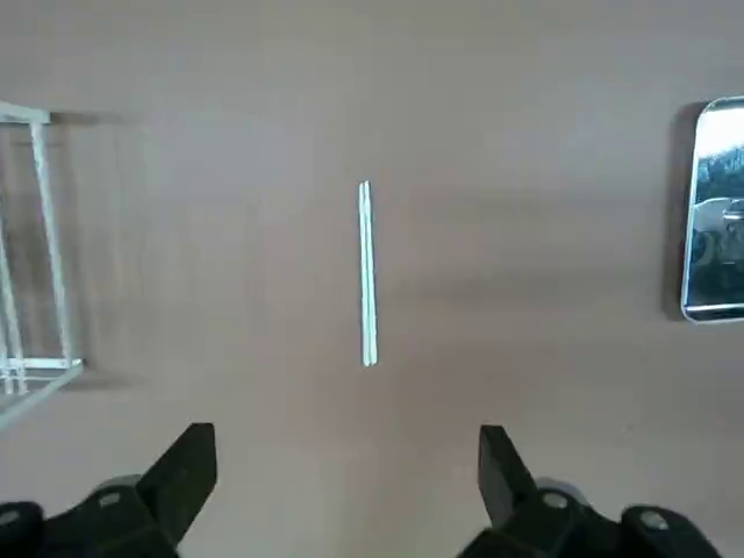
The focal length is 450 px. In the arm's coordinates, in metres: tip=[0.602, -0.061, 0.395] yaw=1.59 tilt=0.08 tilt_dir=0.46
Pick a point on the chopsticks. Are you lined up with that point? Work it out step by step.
Chopsticks: at (366, 273)
Spot straight below the gripper: (361, 261)
Error right in the image: about 0.007 m
Error up in the image: about -0.015 m
Image right, in the arm's axes = (cos(yaw), sin(yaw)) = (cos(1.59), sin(1.59)) = (-0.019, 1.000)
Image up, in the arm's axes = (-sin(yaw), cos(yaw)) = (-1.000, -0.019)
Move = error right * image right + error up * image up = 0.007 * (-0.019, 1.000) + (-0.015) * (-1.000, -0.019) = (0.015, 0.007) m
Target = tip + move = (0.602, -0.061) + (0.015, 0.007) = (0.617, -0.054) m
Distance to move = sqrt(0.015^2 + 0.007^2) = 0.017 m
Lined up (within 0.02 m)? 0.017 < 0.02, so yes
